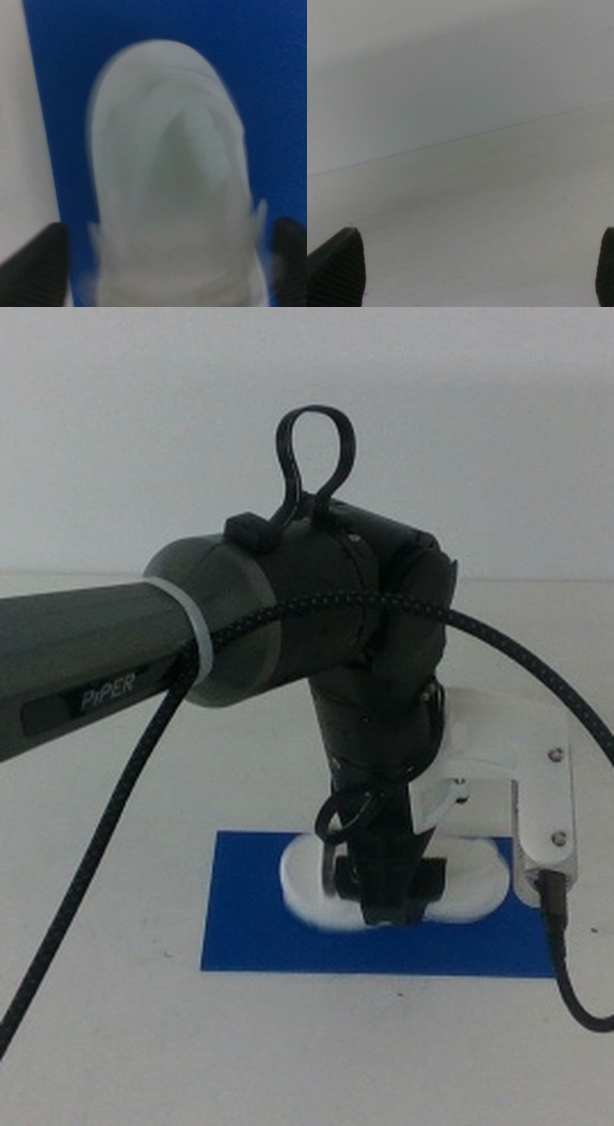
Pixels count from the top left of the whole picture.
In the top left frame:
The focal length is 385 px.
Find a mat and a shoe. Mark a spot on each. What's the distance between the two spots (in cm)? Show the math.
Mat: pixel (284, 85), depth ≈ 12.9 cm
Shoe: pixel (173, 162), depth ≈ 13.7 cm
Offset across the image ≈ 4.5 cm
Depth offset = 13.7 - 12.9 = 0.8 cm
Distance = sqrt(offset across the image^2 + depth offset^2) = sqrt(4.5^2 + 0.8^2) = 4.6 cm
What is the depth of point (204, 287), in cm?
14.1
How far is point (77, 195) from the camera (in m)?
0.150
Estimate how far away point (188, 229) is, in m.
0.141
